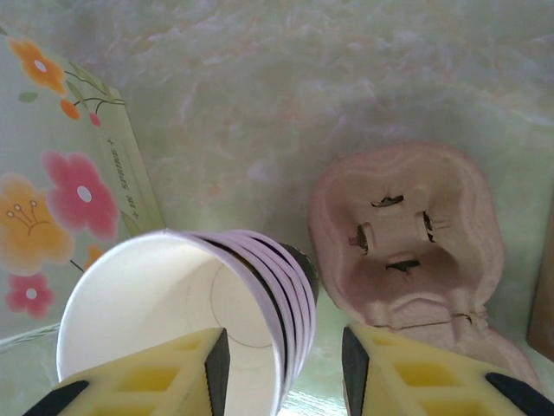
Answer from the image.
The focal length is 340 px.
For this image, determine the depth of the point at (161, 76).
1: 16.9 cm
2: 33.2 cm
2

How far is the point at (392, 302) from where the picture was taken?
1: 9.5 cm
2: 4.5 cm
3: 42.7 cm
4: 20.2 cm
4

Between the point at (177, 30) and the point at (392, 302), what's the distance?
1: 7.5 cm
2: 31.4 cm
3: 19.5 cm
4: 12.1 cm
2

Find the distance between the point at (177, 30) and the camera.
1: 9.9 cm
2: 18.1 cm
3: 33.0 cm
4: 5.4 cm
3

please estimate depth for the point at (497, 181)
1: 10.4 cm
2: 6.7 cm
3: 25.0 cm
4: 16.2 cm
3

How much farther from the camera is the point at (121, 230) than the point at (140, 304)?
1: 2.8 cm
2: 4.3 cm
3: 6.6 cm
4: 10.0 cm
4

depth of the point at (140, 165)
1: 209.0 cm
2: 32.6 cm
3: 60.5 cm
4: 112.4 cm
2

